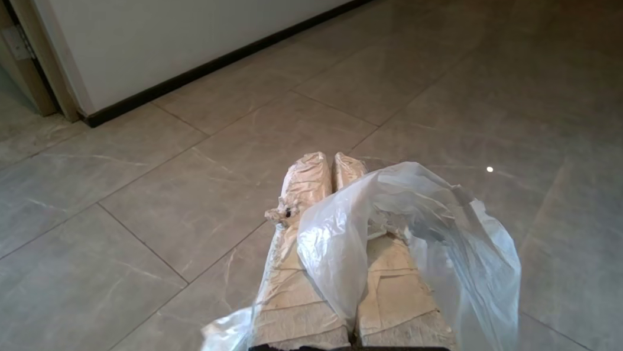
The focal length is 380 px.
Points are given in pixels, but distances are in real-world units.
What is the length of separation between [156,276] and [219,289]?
15.6cm

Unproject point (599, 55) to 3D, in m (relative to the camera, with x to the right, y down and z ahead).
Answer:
(1.356, -0.566, 1.877)

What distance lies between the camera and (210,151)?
1.24 m

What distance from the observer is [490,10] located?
234.3 cm

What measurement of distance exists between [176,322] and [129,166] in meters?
0.59

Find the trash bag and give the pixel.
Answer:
[408,233]

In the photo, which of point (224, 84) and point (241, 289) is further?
point (224, 84)

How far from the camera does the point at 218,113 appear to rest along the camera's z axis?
1.41 meters

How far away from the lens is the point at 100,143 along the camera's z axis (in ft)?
4.15

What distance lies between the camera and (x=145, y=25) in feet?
4.41

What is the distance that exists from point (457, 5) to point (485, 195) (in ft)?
5.78

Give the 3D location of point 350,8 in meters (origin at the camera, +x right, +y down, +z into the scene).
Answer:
(0.225, -0.982, 2.303)

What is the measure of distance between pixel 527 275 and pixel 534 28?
1.74 meters

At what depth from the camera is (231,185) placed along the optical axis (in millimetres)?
1111

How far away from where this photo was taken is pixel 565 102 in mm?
1525

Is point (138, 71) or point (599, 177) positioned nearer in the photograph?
point (599, 177)

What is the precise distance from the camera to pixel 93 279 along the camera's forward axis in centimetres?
85.5

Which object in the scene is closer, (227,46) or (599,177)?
(599,177)
